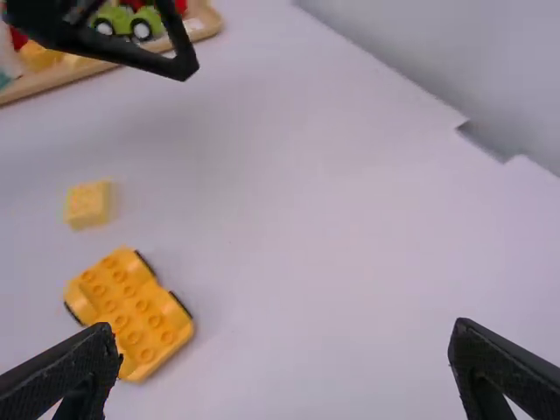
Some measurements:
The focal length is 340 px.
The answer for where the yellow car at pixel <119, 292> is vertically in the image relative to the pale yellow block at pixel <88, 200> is down.
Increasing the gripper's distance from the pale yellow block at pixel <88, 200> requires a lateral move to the right.
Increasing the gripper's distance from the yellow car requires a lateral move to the right.
